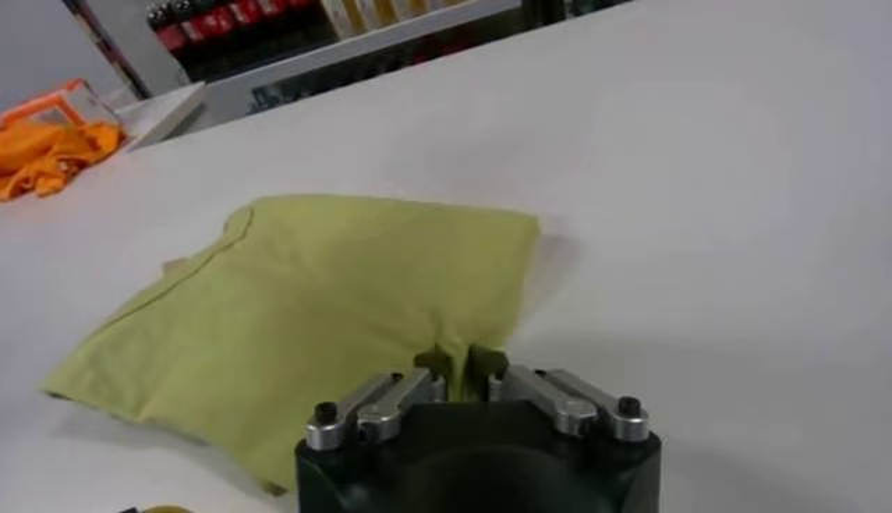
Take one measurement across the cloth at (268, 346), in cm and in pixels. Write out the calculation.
Real span ≈ 24.6 cm
Endpoints: (143, 421), (499, 210)
Span in pixels = √((499 - 143)² + (421 - 210)²) = 414 px
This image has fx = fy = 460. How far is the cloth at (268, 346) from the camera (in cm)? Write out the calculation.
Distance = focal length × real span / span in pixels = 460 × 24.6 / 414 = 27.3 cm
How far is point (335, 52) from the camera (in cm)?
105.0
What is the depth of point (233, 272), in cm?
33.7
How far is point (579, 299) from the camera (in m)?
0.25
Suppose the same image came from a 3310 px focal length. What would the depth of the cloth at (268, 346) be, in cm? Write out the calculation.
Distance = focal length × real span / span in pixels = 3310 × 24.6 / 414 = 196.7 cm
